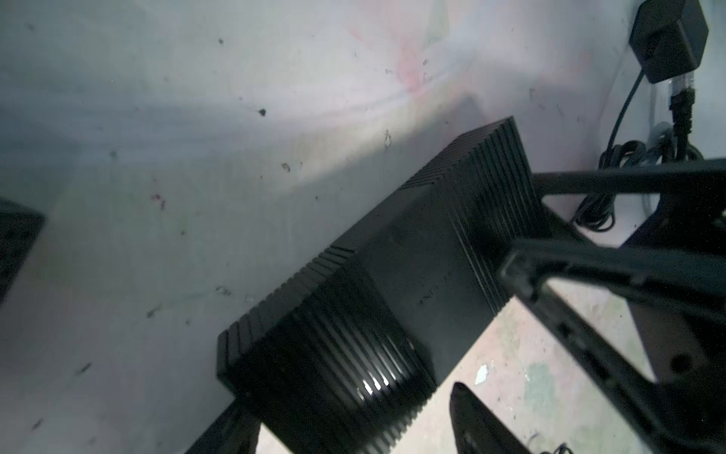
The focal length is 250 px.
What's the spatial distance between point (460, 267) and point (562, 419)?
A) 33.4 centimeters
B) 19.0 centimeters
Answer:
B)
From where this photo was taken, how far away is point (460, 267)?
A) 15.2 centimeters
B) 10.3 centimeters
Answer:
B)
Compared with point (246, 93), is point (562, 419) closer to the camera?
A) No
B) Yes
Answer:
A)
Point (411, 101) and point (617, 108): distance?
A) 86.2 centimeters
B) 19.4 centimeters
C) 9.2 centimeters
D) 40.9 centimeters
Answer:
B)
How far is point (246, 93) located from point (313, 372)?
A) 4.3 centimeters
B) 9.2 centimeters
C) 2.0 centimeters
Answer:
B)
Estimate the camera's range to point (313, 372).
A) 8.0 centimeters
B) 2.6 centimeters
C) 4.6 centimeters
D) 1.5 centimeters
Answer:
A)
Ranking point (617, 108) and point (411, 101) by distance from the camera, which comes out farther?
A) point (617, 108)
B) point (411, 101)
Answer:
A)
